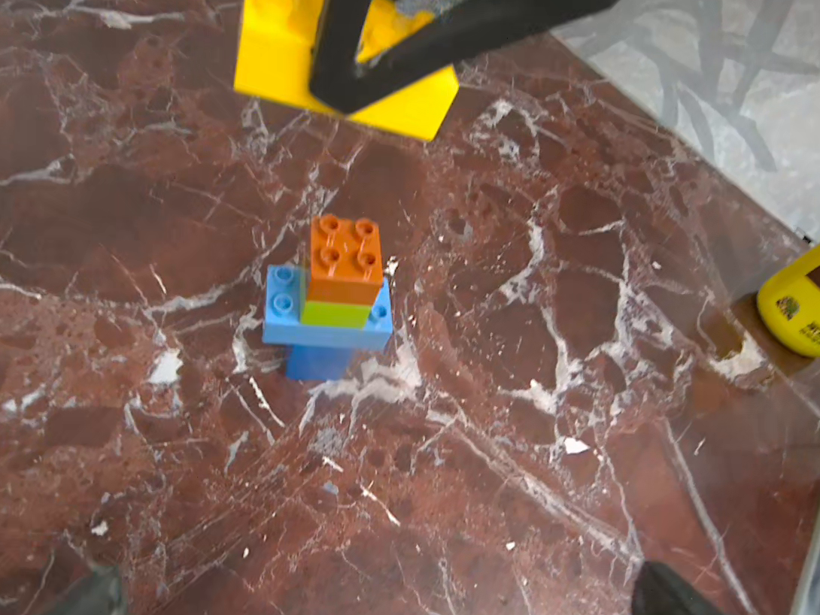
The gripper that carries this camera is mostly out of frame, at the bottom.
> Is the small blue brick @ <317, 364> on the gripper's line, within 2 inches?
No
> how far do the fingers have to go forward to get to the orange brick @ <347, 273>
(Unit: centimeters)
14.0 centimeters
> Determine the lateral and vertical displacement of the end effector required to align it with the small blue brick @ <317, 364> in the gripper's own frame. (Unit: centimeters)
3.3 centimeters to the left, 6.7 centimeters down
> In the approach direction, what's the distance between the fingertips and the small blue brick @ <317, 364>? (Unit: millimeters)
173 millimeters
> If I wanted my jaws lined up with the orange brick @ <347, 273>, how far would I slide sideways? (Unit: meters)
0.013 meters to the left
